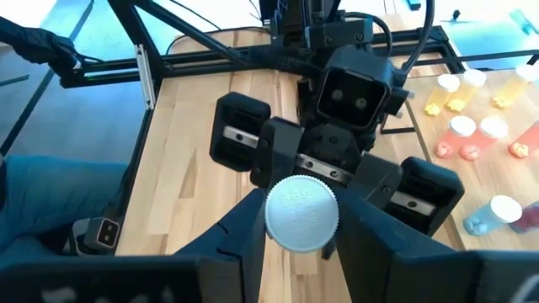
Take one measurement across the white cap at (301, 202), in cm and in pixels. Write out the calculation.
True size ~ 2.6 cm
Edges: (301, 175), (301, 252)
Size in the image = 252 - 175 = 77 px
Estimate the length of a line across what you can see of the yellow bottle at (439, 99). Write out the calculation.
True size ~ 6.3 cm
Edges: (433, 115), (451, 75)
Size in the image = sqrt((451 - 433)**2 + (115 - 75)**2) = 44 px
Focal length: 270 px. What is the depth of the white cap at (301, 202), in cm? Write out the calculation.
Depth = focal length * true size / size in the image = 270 * 2.6 / 77 = 9.1 cm
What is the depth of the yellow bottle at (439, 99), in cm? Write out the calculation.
Depth = focal length * true size / size in the image = 270 * 6.3 / 44 = 38.7 cm
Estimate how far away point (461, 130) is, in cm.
31.9
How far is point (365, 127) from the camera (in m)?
0.188
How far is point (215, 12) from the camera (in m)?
0.867
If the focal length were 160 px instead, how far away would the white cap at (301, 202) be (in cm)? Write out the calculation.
Depth = focal length * true size / size in the image = 160 * 2.6 / 77 = 5.4 cm
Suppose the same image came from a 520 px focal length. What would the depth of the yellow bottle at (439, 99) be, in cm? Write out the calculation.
Depth = focal length * true size / size in the image = 520 * 6.3 / 44 = 74.5 cm
